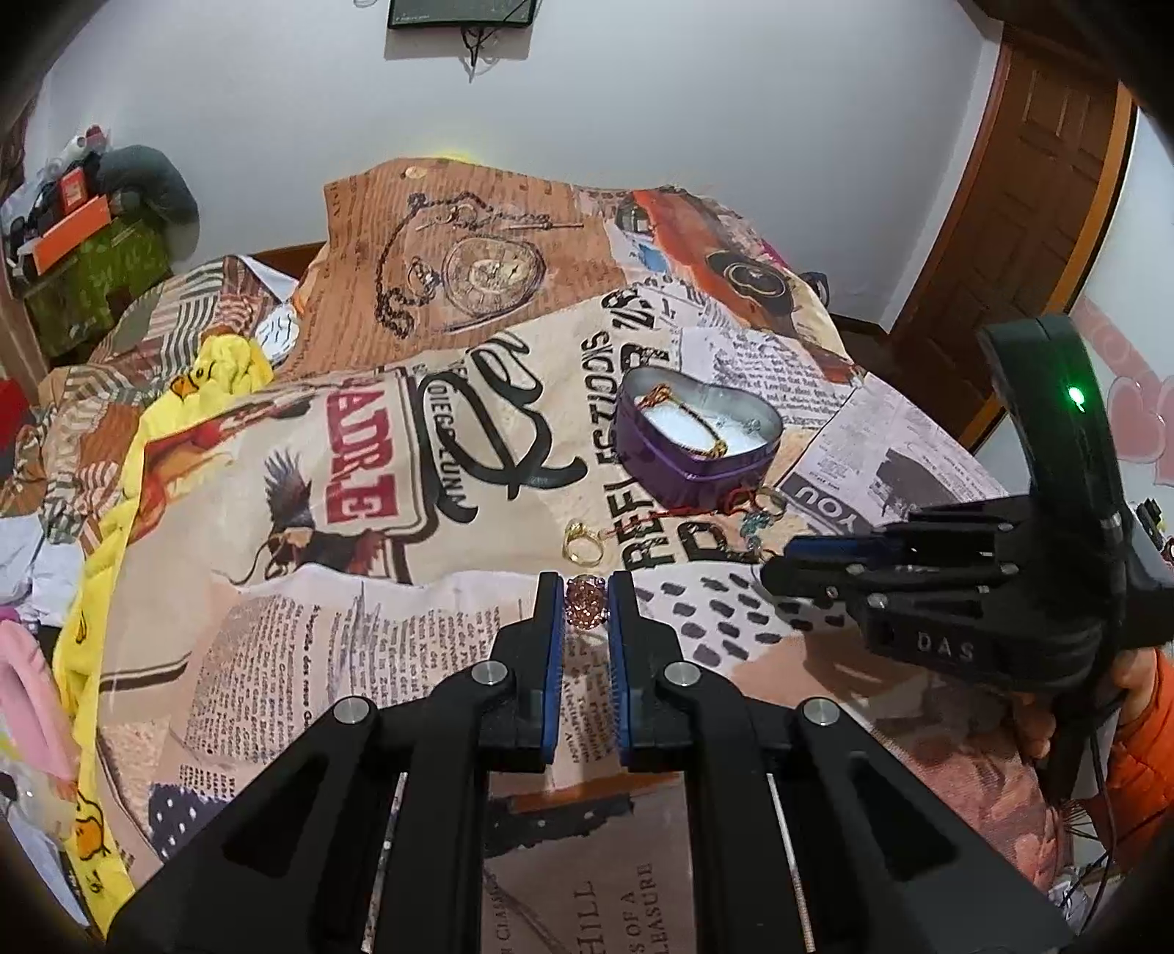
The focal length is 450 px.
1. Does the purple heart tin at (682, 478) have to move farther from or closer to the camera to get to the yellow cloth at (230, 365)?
farther
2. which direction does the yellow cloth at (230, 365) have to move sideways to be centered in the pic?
right
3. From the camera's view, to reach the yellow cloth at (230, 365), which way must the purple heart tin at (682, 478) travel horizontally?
left
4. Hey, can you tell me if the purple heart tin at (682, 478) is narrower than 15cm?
yes
